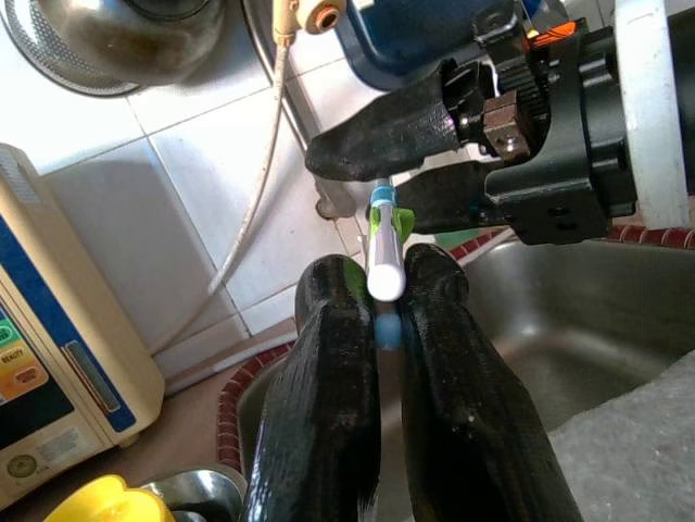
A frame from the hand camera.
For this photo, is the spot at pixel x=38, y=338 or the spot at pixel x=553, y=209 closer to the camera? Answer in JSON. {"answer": "spot at pixel x=553, y=209"}
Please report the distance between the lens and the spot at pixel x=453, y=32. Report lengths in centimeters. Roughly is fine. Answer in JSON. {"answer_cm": 54}
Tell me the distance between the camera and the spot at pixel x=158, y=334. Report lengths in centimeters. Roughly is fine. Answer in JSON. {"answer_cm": 53}
